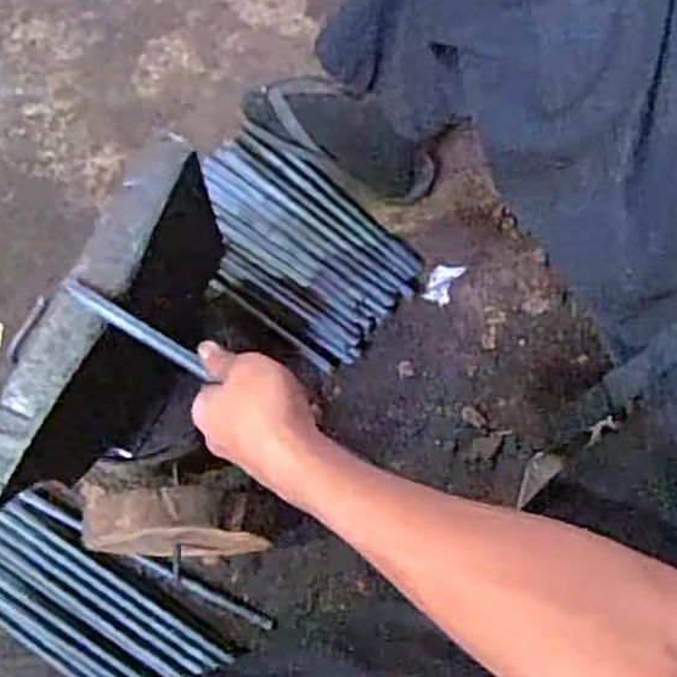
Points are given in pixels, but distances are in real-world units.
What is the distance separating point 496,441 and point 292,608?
0.959 ft

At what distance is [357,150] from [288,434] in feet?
2.169

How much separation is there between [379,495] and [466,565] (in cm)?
6.4

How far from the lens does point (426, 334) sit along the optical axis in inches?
37.62

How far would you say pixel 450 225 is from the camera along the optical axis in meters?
1.013

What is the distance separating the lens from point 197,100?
3.648 feet

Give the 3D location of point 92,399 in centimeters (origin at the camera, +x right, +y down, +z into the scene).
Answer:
(-20.7, 5.4, 66.1)

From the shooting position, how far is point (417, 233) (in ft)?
3.315

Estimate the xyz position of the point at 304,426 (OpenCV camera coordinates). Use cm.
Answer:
(-2.0, 5.1, 44.4)

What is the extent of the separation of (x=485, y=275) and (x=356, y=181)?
0.201 m

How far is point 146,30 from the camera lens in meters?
1.154

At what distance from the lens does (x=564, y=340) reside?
95.5 cm

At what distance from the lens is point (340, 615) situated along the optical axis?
31.90 inches

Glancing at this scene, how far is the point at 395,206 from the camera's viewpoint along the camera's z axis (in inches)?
40.14

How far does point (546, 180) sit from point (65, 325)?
627 mm

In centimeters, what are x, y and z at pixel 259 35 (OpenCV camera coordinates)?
(-11.2, -41.8, 115.8)

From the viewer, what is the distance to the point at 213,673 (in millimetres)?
781

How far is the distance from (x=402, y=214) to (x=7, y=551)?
60.7 centimetres
